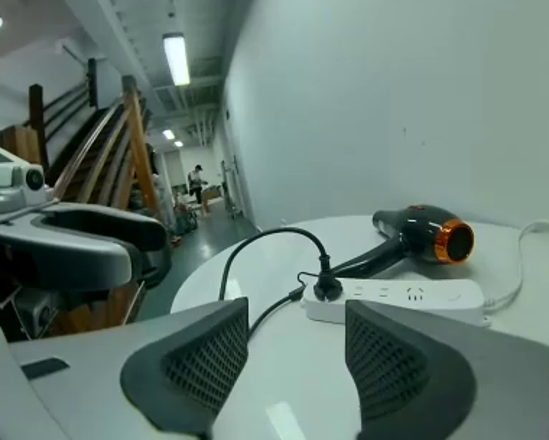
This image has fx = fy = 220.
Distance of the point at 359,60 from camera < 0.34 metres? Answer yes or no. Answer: no
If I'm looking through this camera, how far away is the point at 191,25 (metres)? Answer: 1.876
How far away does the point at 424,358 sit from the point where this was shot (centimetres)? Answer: 5.1
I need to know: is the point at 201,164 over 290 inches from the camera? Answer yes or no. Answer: no
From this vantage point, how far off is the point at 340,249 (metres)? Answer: 0.448
